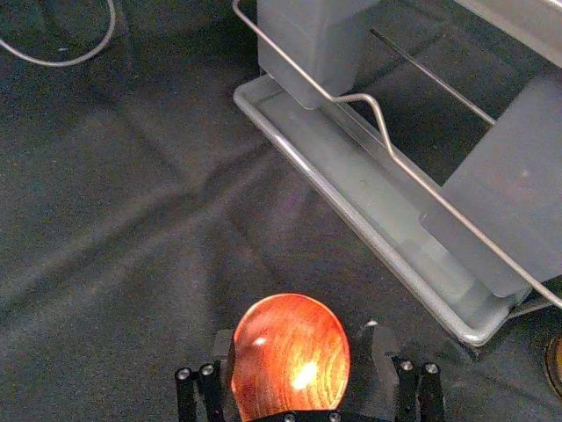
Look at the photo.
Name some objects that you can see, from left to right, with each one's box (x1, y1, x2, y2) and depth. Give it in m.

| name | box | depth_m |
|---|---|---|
| gray drip tray | [234, 75, 527, 346] | 0.258 |
| gray plastic container | [257, 0, 379, 109] | 0.186 |
| gray plastic container | [422, 69, 562, 297] | 0.136 |

